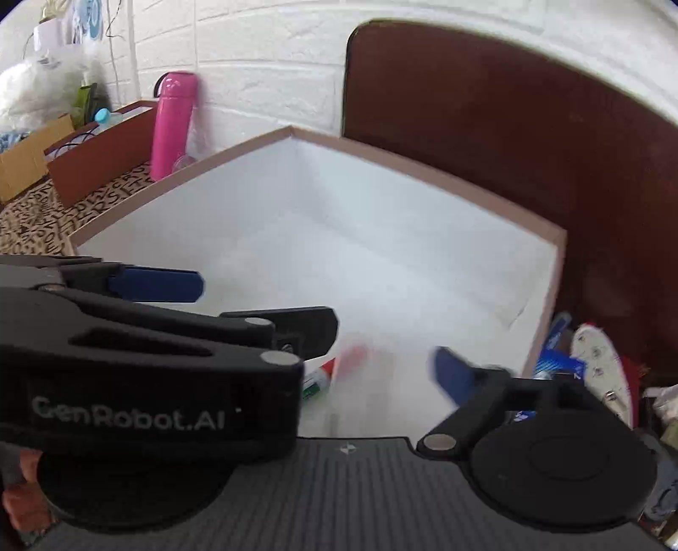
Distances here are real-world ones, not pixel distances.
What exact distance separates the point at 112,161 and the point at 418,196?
58.0 centimetres

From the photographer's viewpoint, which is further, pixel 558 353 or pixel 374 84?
pixel 374 84

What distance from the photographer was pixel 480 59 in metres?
0.19

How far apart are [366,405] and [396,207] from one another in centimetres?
19.2

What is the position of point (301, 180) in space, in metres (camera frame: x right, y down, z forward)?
(-0.056, -0.115, 0.377)

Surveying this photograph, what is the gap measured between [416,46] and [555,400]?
27.4 centimetres

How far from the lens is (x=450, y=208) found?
277mm

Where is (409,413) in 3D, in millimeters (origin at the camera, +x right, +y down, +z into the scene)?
(48, 106, 226)

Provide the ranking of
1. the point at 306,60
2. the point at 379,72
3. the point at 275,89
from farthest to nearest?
the point at 275,89
the point at 306,60
the point at 379,72

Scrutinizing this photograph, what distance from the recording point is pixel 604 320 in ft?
0.76

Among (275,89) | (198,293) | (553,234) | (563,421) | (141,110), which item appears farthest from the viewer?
(141,110)

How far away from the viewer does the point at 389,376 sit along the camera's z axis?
24.8cm

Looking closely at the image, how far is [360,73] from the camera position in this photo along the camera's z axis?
26.4 cm

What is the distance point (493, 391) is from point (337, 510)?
0.06m

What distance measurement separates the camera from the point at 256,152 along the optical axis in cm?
31.6

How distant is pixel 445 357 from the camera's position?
0.12 meters

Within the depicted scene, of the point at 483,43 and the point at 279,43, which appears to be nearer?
the point at 483,43

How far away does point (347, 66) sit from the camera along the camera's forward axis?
0.27 metres

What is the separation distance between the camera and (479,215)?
262 millimetres

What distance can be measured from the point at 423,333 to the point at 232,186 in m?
0.24

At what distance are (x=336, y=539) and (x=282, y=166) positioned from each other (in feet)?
1.22

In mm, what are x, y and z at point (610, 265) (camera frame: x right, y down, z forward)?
(229, -8, 206)
